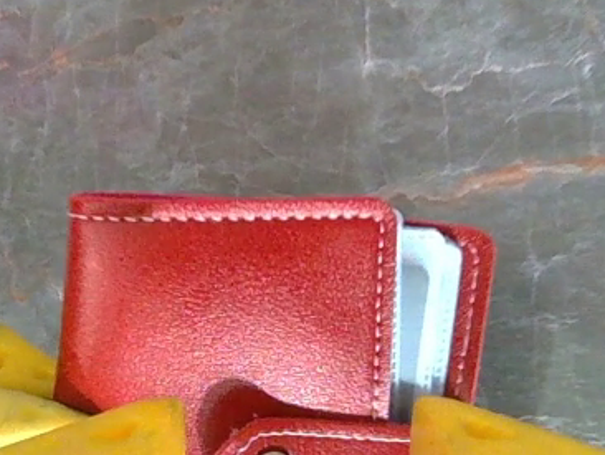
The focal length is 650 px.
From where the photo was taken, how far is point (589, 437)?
0.510 ft

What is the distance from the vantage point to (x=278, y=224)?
11.6 cm

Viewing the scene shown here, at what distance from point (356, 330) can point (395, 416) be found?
0.020m

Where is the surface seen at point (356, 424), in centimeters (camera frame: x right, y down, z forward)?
(1.0, 3.6, 12.0)

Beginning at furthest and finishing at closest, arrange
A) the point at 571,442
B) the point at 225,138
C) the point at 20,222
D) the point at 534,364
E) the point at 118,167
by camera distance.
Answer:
the point at 20,222
the point at 118,167
the point at 225,138
the point at 534,364
the point at 571,442

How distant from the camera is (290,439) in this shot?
0.119 metres

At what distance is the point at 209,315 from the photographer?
0.118 m

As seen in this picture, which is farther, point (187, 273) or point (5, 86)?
point (5, 86)

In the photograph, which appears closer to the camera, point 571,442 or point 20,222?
point 571,442

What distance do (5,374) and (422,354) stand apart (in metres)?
0.083

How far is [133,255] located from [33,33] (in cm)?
21.6

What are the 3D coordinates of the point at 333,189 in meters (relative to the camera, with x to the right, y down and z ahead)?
(0.009, -0.012, 0.199)

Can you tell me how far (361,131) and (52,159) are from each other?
142 millimetres

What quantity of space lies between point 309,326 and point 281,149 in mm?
103

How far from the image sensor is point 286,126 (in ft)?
0.691

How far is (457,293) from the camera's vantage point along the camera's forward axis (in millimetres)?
123

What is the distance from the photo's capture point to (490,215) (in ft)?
0.570

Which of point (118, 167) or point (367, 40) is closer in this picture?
point (367, 40)

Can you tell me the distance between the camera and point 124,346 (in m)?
0.119

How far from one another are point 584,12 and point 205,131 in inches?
4.99

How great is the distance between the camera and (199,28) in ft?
0.776

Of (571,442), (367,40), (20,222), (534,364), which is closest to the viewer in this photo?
(571,442)

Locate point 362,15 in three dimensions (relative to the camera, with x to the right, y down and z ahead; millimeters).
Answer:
(19, -67, 202)
